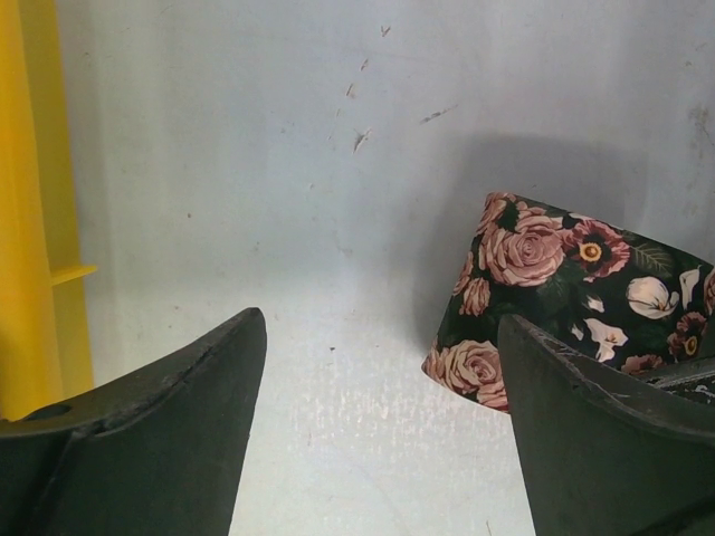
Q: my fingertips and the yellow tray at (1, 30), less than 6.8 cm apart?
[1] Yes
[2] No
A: [2] No
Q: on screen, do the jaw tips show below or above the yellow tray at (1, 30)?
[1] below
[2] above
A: [1] below
